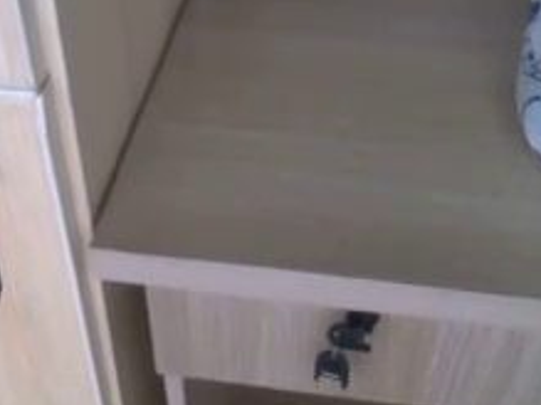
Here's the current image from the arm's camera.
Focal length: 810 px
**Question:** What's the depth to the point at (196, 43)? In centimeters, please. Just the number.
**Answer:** 63.4

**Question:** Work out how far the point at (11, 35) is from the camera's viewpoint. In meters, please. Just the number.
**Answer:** 0.394

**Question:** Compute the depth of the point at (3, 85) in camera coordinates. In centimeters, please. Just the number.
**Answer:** 41.4

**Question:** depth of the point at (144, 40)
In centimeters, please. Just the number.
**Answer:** 56.8

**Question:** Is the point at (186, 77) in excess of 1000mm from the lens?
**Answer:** No.

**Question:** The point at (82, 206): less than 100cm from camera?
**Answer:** Yes.

